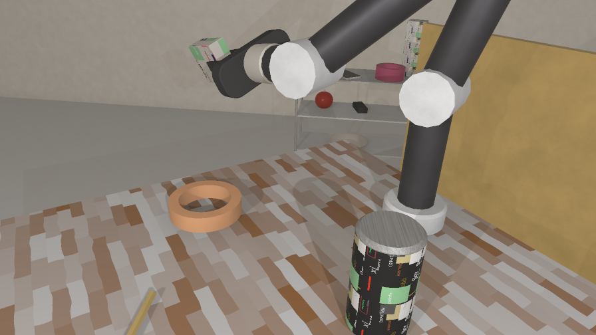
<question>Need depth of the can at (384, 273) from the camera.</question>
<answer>It's about 0.358 meters away.</answer>
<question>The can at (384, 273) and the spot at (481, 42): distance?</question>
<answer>That's roughly 0.280 meters.</answer>
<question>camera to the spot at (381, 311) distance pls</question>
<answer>It's about 0.379 meters away.</answer>
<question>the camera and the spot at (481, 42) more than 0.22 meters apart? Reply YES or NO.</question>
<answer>YES</answer>
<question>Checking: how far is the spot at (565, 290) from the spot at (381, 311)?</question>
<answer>Looks like 0.258 meters.</answer>
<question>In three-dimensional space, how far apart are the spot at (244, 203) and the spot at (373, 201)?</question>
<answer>Estimated: 0.203 meters.</answer>
